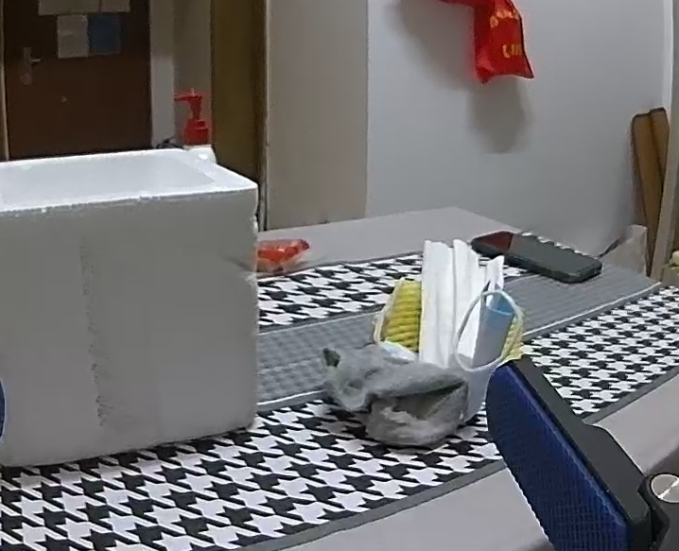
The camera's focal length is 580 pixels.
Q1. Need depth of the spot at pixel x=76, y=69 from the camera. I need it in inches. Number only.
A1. 137.1

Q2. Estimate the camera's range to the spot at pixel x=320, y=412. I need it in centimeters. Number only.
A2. 39.9

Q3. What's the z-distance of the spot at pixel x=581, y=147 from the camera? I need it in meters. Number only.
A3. 2.110

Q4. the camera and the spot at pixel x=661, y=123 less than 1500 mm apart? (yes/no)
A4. no

